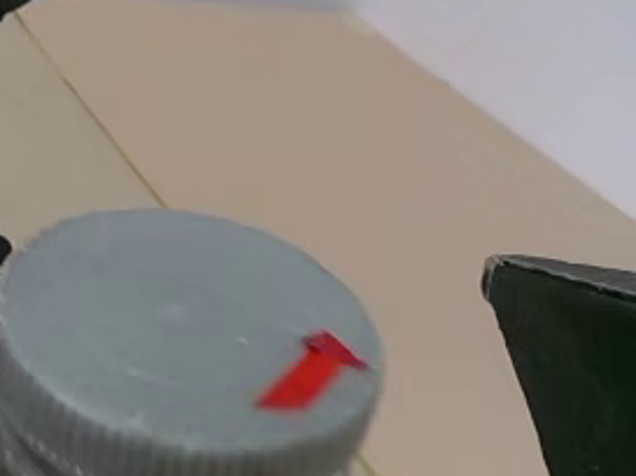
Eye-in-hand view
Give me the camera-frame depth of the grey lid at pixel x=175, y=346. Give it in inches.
3.6
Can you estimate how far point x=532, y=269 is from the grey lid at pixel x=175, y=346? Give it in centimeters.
3.7
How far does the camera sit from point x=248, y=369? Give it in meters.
0.092
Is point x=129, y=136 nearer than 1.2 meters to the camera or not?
yes
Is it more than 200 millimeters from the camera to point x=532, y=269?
no
